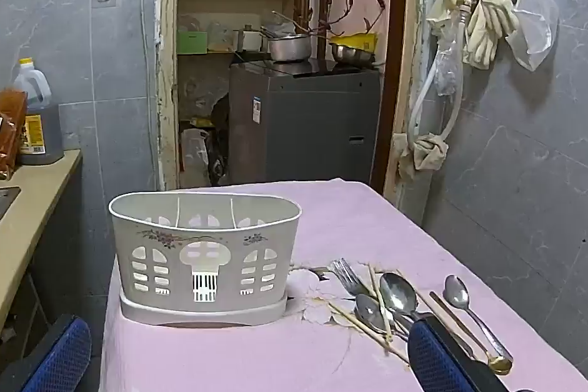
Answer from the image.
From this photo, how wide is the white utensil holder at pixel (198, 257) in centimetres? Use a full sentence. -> Edge to edge, the white utensil holder at pixel (198, 257) spans 17.5 cm.
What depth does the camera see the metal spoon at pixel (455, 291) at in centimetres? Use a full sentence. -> The metal spoon at pixel (455, 291) appears at a camera distance of 41.9 cm.
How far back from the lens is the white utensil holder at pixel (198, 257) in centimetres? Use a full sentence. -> The camera is separated from the white utensil holder at pixel (198, 257) by 35.5 cm.
